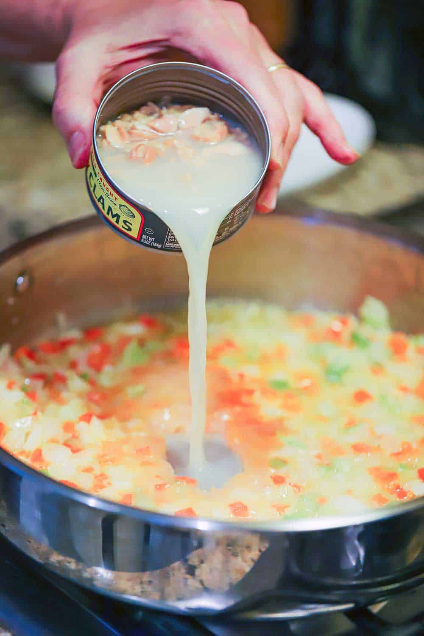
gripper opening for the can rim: 8cm.
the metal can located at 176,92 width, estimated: 9cm.
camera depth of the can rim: 53cm.
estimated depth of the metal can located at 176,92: 55cm.
